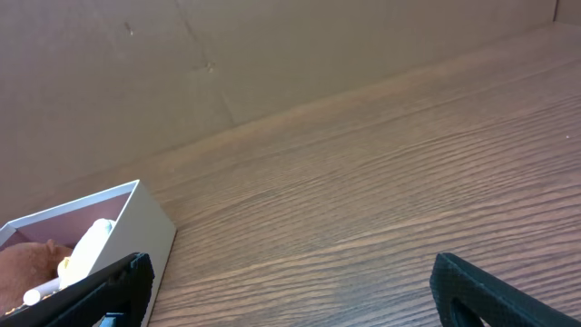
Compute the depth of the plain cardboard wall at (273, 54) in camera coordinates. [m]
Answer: 0.559 m
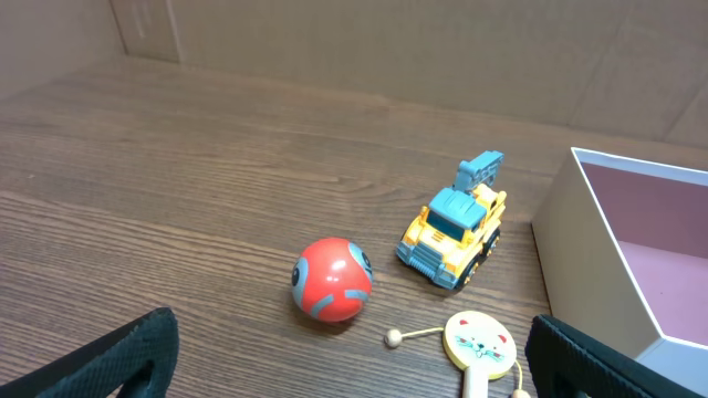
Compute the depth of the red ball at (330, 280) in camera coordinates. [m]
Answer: 0.235 m
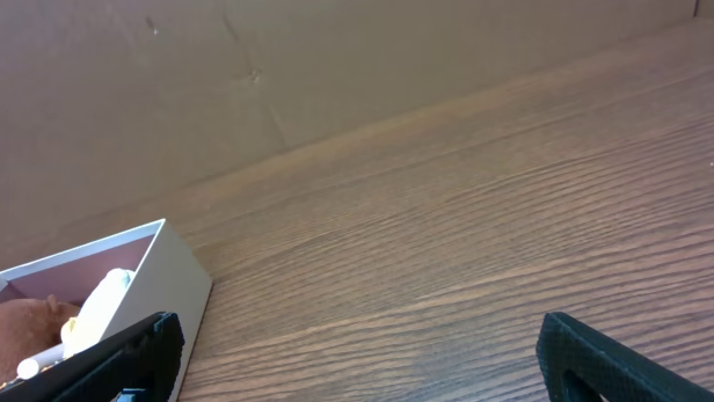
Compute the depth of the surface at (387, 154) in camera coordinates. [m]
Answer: 0.517 m
